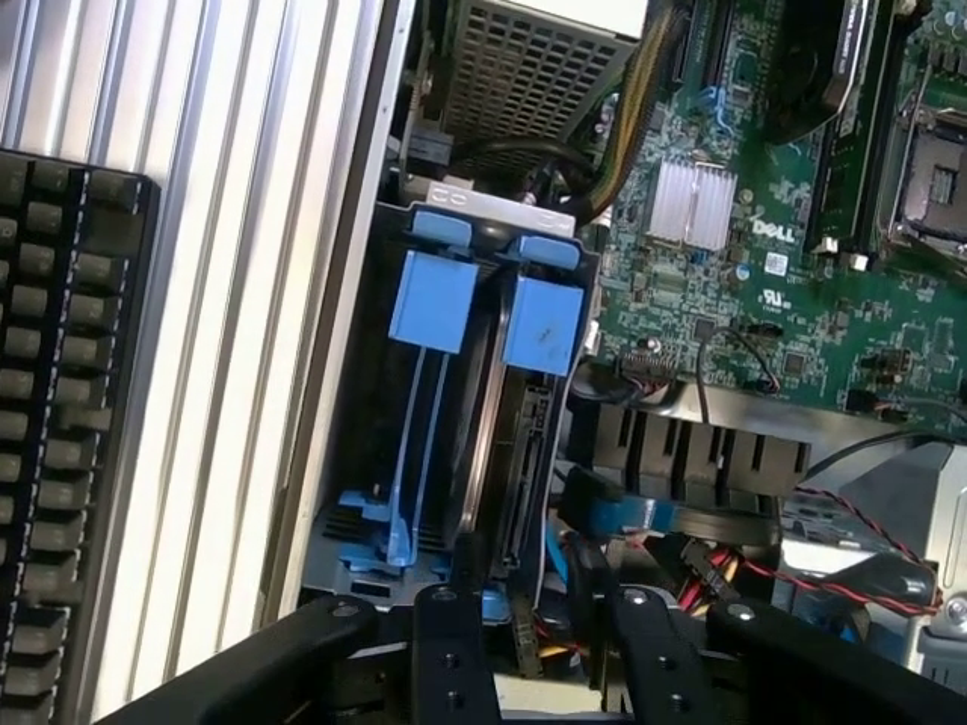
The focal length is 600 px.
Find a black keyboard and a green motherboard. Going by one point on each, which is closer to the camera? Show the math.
Black keyboard: at (76, 222), depth ≈ 27.6 cm
Green motherboard: at (843, 320), depth ≈ 34.1 cm
Comparison: 27.6 < 34.1
Answer: black keyboard
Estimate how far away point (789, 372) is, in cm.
33.9
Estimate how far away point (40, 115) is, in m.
0.302
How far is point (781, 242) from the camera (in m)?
0.337
